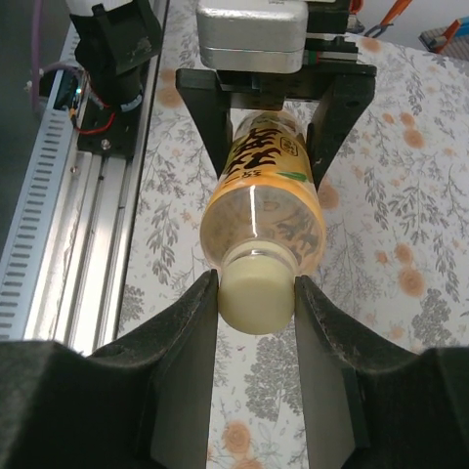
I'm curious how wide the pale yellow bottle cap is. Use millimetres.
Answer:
Approximately 26 mm.
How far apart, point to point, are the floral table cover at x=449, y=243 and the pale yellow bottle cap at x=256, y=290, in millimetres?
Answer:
~531 mm
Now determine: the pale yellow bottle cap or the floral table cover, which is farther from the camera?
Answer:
The floral table cover sits farther back.
